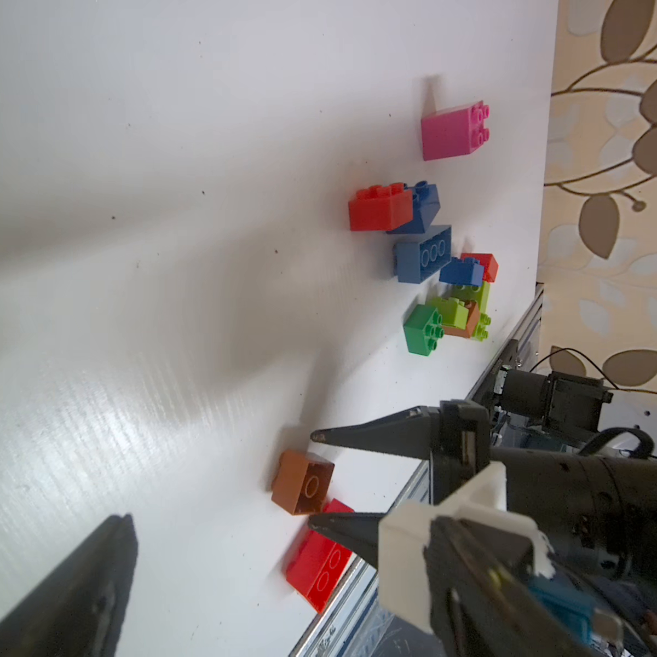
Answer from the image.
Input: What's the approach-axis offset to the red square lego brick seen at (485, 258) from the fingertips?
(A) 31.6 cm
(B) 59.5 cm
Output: A
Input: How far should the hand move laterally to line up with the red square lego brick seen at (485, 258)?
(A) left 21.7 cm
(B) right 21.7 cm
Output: B
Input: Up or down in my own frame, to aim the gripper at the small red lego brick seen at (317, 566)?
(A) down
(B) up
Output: A
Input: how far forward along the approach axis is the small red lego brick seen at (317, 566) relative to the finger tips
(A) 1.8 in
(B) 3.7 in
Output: B
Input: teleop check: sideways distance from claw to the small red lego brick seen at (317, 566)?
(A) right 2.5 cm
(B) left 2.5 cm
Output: A
